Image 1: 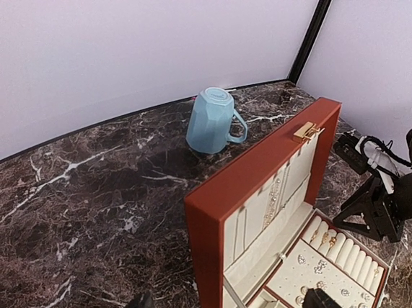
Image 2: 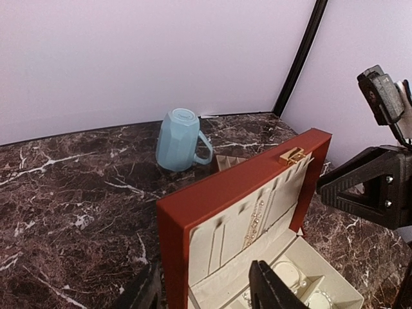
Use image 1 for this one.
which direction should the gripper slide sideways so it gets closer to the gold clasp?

Right.

